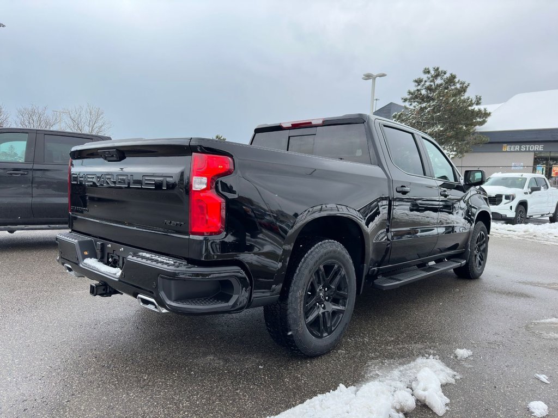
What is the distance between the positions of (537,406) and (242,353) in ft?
6.22

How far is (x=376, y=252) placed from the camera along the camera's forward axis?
3338 mm

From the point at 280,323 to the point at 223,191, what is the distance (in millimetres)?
1000

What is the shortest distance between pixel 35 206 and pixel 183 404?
5072 mm

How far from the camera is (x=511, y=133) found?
1152 inches

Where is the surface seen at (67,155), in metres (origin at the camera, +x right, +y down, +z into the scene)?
(-3.44, -0.86, 6.30)

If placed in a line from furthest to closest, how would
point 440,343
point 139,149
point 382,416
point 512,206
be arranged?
point 512,206 → point 440,343 → point 139,149 → point 382,416

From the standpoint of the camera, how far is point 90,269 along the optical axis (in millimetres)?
2734

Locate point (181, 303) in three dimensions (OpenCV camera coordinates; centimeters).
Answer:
(-55, 54, 218)

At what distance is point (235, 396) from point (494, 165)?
1317 inches

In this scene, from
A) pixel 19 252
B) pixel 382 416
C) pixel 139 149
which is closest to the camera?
pixel 382 416

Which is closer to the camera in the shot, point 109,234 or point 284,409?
point 284,409

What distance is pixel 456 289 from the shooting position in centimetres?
488

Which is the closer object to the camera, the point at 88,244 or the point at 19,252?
the point at 88,244

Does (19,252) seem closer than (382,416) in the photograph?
No

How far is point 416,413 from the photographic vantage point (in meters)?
2.21

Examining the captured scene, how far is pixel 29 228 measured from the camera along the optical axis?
19.7ft

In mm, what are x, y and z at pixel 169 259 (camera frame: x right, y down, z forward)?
(-653, 303, 2301)

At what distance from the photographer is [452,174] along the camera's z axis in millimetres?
4797

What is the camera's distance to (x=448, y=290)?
479cm

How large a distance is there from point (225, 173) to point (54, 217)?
16.6 ft

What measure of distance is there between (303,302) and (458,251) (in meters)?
3.05

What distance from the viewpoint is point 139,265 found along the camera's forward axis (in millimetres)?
2307
